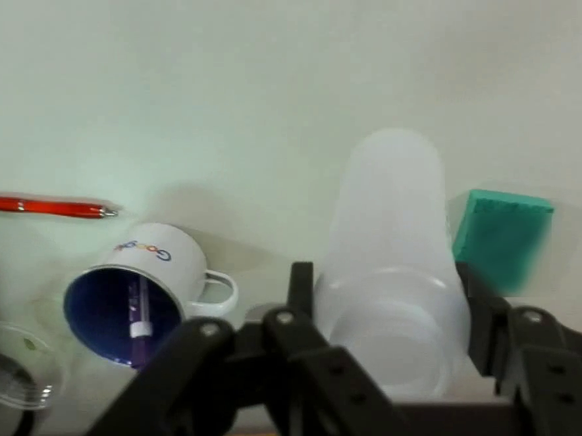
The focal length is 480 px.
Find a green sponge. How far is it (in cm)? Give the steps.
Pixel: (501, 239)
Endpoints: (460, 224), (538, 251)
Apparent size = sqrt((538 - 460)^2 + (251 - 224)^2) = 83 px
True size: about 6.8 cm
Distance from the camera = focal length * true size / apparent size = 480 * 6.8 / 83 = 39.3 cm
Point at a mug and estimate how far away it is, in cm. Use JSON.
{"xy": [172, 266], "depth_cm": 38.5}
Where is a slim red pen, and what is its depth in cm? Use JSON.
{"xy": [47, 207], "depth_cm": 42.3}
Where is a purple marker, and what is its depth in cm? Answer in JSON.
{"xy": [140, 322], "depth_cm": 39.4}
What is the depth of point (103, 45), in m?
0.370
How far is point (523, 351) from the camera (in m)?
0.103
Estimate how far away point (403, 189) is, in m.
0.200
